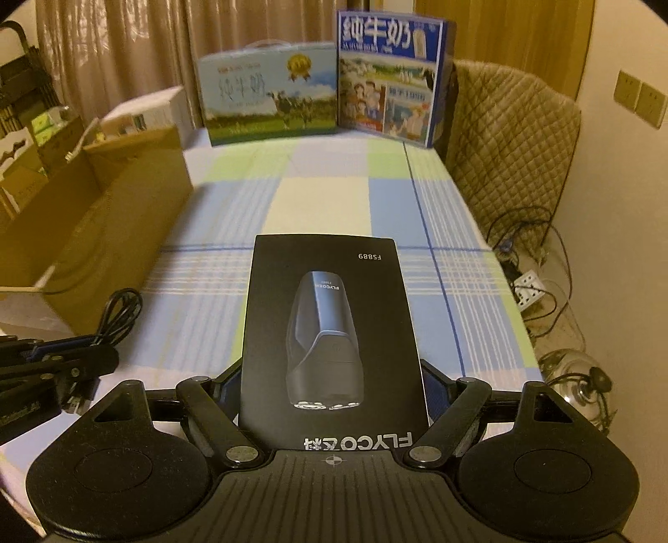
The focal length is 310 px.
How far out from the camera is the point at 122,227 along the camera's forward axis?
289 millimetres

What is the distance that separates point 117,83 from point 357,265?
1864mm

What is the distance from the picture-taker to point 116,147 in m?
0.39

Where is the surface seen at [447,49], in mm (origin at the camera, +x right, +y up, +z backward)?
(207, 435, -415)

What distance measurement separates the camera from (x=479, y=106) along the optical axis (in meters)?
0.57

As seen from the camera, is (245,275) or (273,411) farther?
(245,275)

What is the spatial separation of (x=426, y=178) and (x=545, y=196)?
0.51 m

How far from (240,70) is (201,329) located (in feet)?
1.61

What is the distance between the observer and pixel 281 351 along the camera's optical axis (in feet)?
0.38

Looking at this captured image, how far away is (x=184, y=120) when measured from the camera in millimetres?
582

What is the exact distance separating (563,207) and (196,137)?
1.02 metres

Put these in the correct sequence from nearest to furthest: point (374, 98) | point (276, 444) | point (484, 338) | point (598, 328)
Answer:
1. point (276, 444)
2. point (484, 338)
3. point (374, 98)
4. point (598, 328)

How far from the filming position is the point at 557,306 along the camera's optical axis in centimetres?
71.2

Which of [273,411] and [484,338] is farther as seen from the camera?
[484,338]

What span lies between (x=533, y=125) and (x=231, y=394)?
85.5 centimetres

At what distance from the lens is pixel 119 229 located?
0.933ft

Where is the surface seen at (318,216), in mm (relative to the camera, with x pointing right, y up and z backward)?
(-20, 101, -425)

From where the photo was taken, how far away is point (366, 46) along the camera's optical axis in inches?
18.61

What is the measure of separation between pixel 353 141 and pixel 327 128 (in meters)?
0.07

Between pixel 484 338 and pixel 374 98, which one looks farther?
pixel 374 98

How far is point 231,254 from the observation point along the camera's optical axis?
37.8 centimetres

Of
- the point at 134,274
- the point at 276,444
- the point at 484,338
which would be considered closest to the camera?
the point at 276,444

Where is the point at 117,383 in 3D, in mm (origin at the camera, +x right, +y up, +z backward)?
(-223, -97, -257)
